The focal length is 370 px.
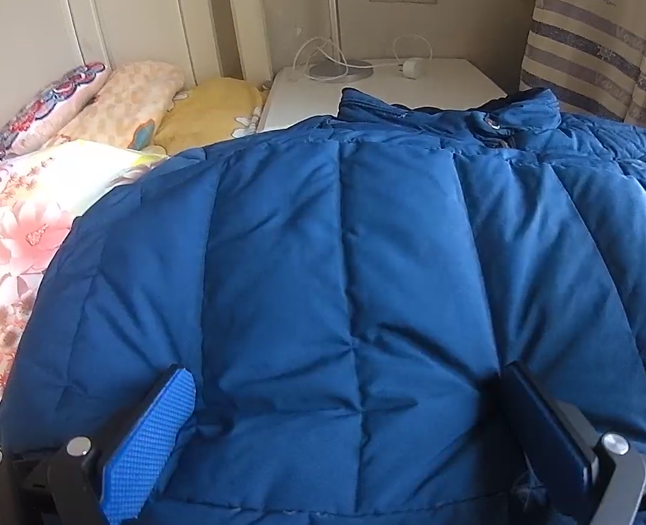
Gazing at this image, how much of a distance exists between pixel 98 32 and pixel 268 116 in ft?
1.940

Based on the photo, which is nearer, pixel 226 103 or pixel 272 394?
pixel 272 394

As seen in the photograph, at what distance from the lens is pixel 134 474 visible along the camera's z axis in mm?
68

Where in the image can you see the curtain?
(645, 25)

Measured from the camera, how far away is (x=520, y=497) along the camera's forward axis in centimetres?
7.2

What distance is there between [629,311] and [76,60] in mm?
1158

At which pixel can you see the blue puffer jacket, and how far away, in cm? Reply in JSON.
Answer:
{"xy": [378, 262], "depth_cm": 11.5}

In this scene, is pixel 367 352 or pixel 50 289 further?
pixel 50 289

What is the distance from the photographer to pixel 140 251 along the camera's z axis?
0.428ft

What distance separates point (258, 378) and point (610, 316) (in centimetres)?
11.4

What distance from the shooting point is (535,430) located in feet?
0.248

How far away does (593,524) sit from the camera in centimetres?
3.8

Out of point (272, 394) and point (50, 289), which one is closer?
point (272, 394)

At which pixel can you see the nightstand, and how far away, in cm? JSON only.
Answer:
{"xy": [384, 81], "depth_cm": 70.7}

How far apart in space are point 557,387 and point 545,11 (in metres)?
0.786

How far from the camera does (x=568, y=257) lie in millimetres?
109

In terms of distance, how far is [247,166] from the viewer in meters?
0.153

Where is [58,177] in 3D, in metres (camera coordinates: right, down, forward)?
(-0.227, -0.073, 0.248)

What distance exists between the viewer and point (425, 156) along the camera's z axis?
0.484ft

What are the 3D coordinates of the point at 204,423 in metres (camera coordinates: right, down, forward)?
(-0.036, 0.047, 0.098)
